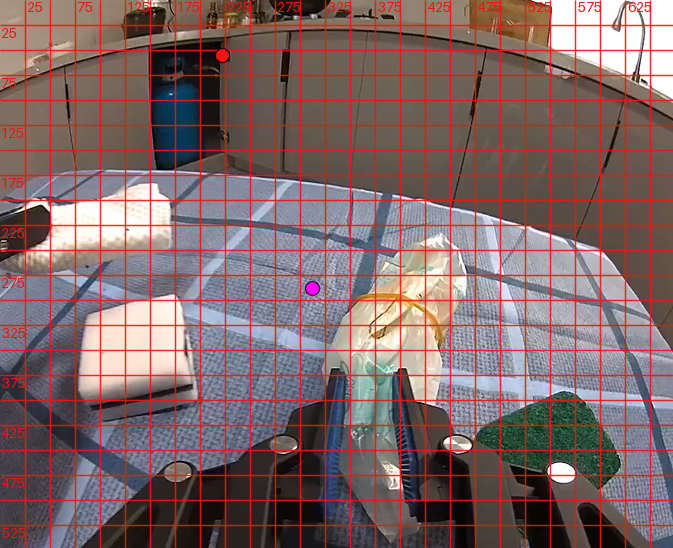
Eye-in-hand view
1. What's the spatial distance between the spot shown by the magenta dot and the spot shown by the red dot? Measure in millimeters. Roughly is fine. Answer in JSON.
{"result_mm": 1768}
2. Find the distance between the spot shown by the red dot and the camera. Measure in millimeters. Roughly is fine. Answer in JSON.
{"result_mm": 1448}
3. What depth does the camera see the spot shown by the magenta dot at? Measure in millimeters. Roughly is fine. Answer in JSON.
{"result_mm": 222}
